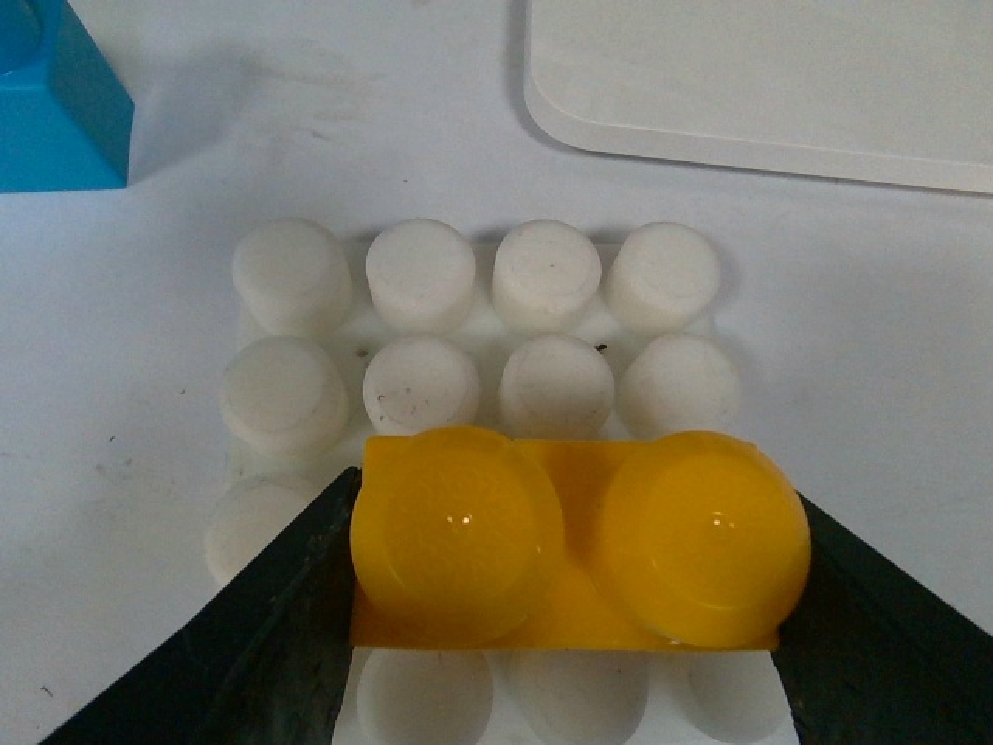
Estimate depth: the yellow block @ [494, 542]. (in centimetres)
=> About 7.2 cm
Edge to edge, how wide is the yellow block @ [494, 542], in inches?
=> About 1.1 in
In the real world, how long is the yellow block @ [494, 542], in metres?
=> About 0.056 m
